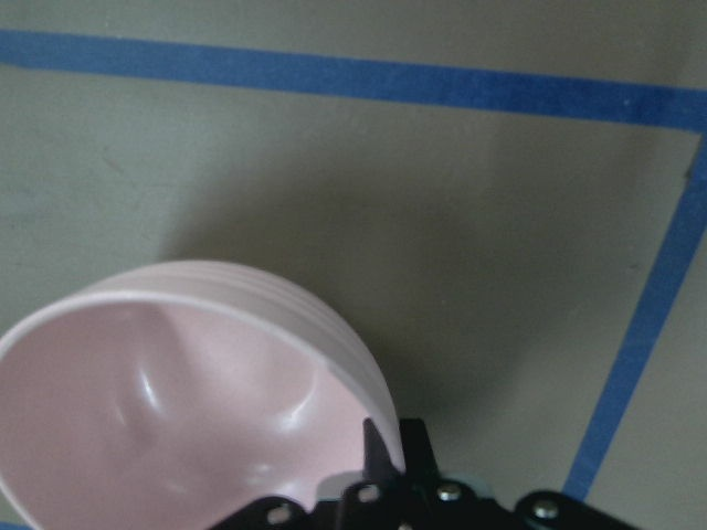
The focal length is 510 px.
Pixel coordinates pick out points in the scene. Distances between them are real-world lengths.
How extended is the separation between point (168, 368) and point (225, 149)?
8.0cm

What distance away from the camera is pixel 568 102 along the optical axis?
5.18 inches

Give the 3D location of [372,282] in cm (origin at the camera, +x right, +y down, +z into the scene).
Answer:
(0.6, 0.5, 16.5)

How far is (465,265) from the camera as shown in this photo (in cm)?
15.7

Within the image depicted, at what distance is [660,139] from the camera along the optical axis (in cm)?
13.3

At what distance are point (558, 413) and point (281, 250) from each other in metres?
0.11

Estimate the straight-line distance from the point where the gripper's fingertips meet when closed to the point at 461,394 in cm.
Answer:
3.6

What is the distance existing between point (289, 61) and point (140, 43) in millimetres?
41

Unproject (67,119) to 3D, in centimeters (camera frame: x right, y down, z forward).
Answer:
(-8.5, -4.4, 15.2)

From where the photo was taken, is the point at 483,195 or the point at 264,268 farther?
the point at 264,268

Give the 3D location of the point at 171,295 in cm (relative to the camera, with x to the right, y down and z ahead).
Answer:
(-4.2, 0.7, 11.8)

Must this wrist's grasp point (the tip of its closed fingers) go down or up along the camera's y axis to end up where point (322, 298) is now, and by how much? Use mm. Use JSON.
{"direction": "up", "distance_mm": 47}

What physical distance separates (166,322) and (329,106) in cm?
9.1

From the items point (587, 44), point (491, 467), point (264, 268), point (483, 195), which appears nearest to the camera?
point (587, 44)

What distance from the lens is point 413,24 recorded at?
0.419 ft

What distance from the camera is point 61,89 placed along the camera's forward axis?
148 millimetres

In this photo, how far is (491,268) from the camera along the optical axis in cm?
15.7

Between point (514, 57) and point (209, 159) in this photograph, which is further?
point (209, 159)

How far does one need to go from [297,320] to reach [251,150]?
57 mm

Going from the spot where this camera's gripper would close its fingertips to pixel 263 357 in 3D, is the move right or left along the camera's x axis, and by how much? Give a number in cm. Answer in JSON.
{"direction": "left", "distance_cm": 4.4}

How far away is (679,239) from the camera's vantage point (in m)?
0.14

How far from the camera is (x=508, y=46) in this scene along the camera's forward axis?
0.418 feet

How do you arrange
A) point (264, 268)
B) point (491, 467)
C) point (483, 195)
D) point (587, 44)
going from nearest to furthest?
point (587, 44) → point (483, 195) → point (264, 268) → point (491, 467)

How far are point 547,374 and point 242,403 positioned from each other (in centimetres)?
10.8

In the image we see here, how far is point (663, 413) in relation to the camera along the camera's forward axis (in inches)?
6.87

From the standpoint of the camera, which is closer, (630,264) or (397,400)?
(630,264)

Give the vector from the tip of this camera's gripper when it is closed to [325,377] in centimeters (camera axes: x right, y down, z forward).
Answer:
(-2.2, -1.9, 1.8)
